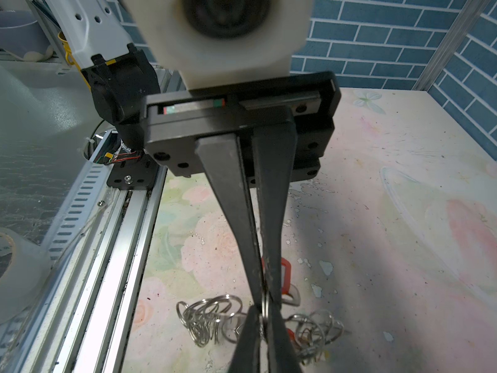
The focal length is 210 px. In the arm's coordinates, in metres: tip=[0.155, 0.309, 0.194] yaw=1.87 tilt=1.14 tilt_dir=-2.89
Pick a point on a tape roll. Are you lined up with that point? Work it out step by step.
Tape roll: at (30, 259)
Where the gripper would land if lowered straight down: (258, 315)
Offset right in the image ~ -0.248 m
Offset up in the image ~ 0.080 m
Image right, in the arm's axes = (cos(yaw), sin(yaw)) = (cos(1.87), sin(1.87)) = (-0.295, 0.956)
Image up, in the arm's axes = (-sin(yaw), cos(yaw)) = (-0.956, -0.295)
Move = offset right * image right + offset up * image up = -0.248 * (-0.295, 0.956) + 0.080 * (-0.956, -0.295) = (-0.003, -0.261) m
Target = tip + move = (0.155, 0.309) + (-0.003, -0.261) = (0.152, 0.048) m
Distance to move = sqrt((-0.003)**2 + (-0.261)**2) = 0.261 m
Lined up (within 0.02 m)? 0.261 >= 0.02, so no
